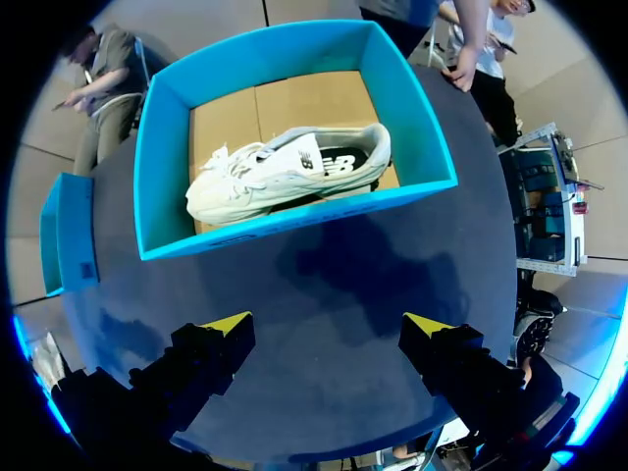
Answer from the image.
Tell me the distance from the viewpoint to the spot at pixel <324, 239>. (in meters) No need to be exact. 0.32 meters
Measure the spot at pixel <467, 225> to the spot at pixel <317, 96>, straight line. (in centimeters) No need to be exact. 38 centimeters
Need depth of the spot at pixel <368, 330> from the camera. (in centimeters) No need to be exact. 33 centimeters
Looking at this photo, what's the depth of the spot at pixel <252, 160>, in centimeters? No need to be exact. 22 centimeters
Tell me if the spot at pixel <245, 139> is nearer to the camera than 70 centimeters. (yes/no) Yes
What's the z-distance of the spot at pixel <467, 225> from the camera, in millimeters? 339 millimeters
